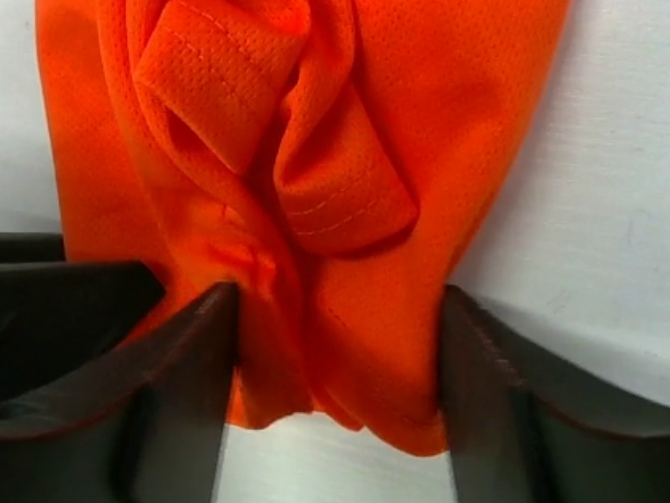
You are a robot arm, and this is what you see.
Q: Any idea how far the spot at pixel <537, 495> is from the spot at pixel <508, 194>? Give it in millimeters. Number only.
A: 82
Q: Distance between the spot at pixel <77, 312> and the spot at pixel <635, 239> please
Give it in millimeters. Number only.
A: 129
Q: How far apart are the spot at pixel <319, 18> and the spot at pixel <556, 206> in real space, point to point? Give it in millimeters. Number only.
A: 64
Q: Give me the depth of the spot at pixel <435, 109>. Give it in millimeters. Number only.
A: 126
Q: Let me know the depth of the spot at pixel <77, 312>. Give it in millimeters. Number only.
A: 154
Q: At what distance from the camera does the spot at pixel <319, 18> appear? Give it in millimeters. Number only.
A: 123
